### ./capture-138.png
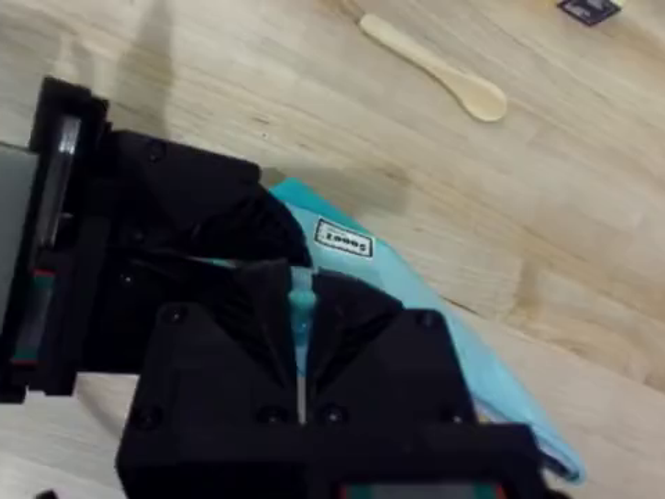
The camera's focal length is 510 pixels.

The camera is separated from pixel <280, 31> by 30.7 centimetres.
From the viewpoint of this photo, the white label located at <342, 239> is 23.8 centimetres away.
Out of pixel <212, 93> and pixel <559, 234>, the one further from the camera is pixel <559, 234>.
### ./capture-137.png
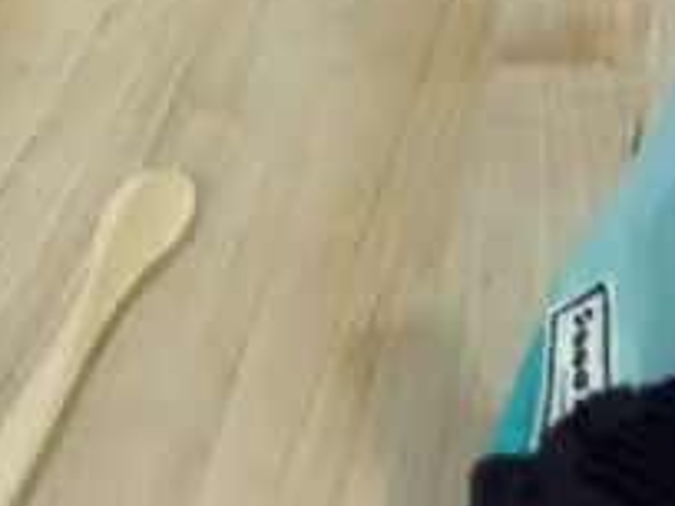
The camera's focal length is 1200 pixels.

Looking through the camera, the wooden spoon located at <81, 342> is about 31.3 centimetres away.
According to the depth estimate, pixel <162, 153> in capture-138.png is 17.1 centimetres from the camera.
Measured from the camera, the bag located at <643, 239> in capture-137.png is 18.8 centimetres away.
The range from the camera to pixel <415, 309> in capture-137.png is 30.9 centimetres.
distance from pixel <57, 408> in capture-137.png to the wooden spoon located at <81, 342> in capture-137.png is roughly 2.0 centimetres
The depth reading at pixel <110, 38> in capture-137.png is 38.8 centimetres.
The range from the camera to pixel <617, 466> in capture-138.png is 37.4 centimetres.
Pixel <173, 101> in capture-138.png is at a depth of 29.4 centimetres.
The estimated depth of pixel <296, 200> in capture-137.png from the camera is 33.7 centimetres.
